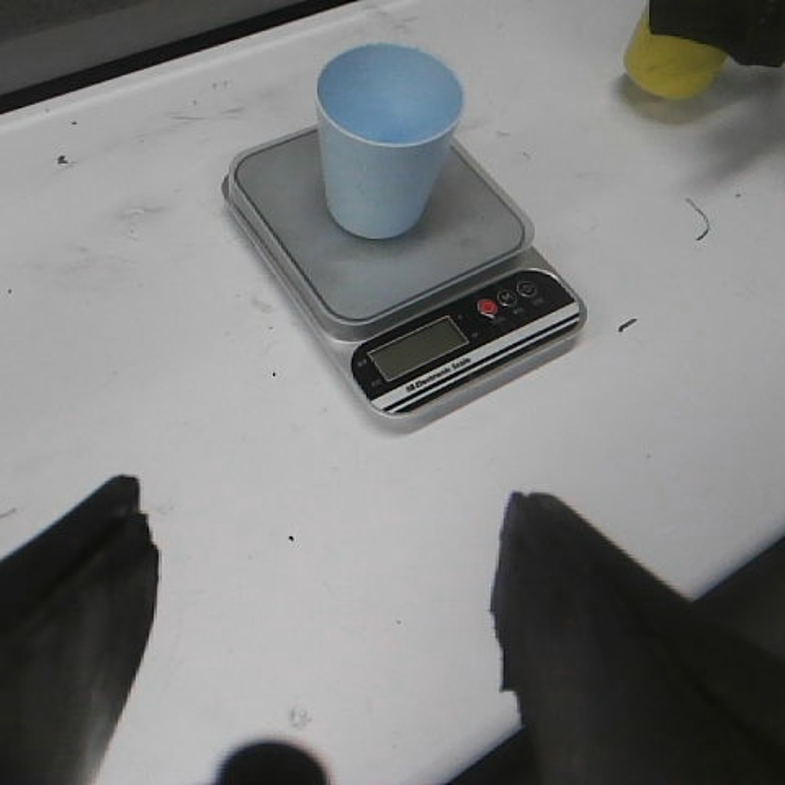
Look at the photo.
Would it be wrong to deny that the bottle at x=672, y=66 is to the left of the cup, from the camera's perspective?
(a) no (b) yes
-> (a)
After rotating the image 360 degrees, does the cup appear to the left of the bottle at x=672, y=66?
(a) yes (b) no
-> (a)
